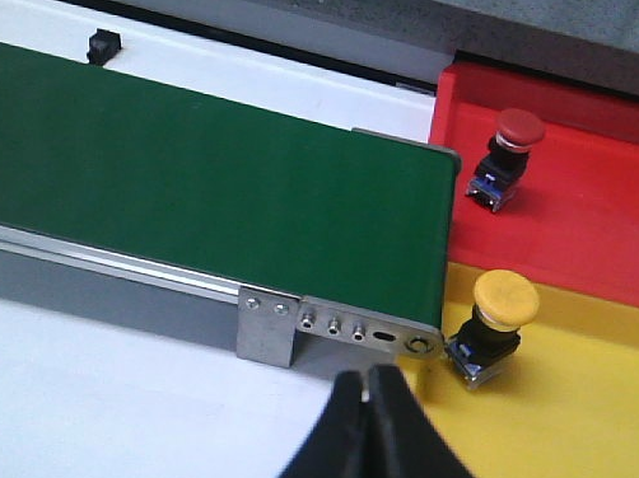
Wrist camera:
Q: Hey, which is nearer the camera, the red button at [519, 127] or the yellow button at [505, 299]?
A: the yellow button
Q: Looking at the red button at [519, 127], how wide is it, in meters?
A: 0.035m
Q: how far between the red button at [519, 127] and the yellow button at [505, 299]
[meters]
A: 0.164m
